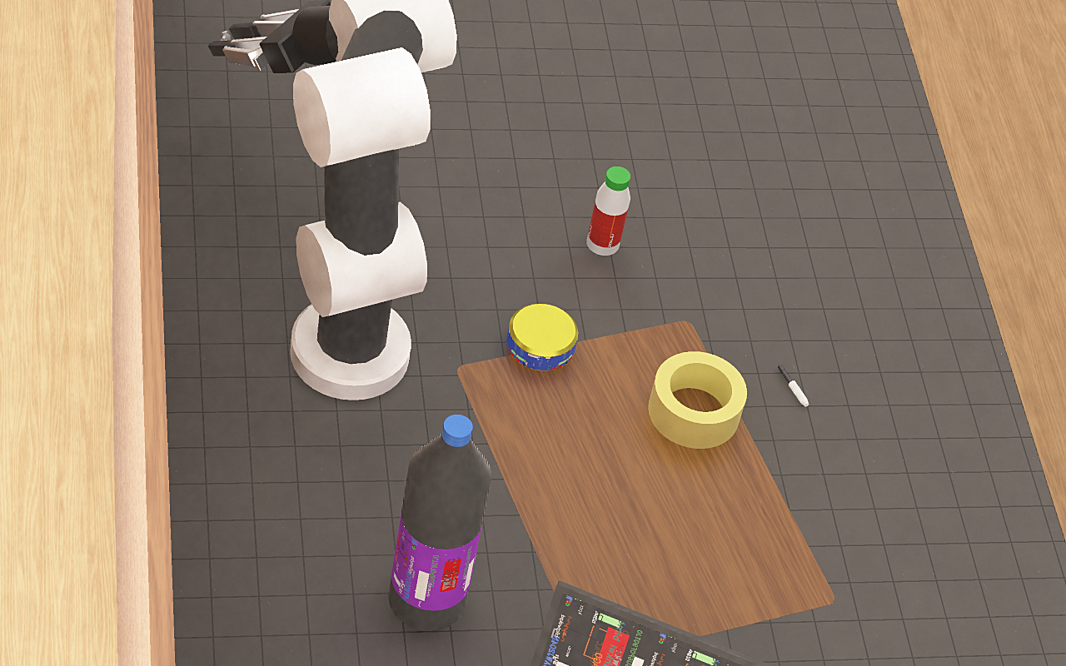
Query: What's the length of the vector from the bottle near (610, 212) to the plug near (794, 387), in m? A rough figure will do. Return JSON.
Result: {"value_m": 0.3}
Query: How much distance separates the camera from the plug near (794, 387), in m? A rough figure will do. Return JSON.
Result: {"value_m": 3.1}
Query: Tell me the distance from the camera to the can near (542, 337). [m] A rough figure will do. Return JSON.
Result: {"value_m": 3.0}
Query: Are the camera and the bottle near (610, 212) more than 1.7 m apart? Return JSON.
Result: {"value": true}
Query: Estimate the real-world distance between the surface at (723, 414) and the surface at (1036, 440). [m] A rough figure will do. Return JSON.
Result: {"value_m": 1.4}
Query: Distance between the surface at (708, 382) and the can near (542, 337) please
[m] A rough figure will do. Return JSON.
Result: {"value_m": 0.2}
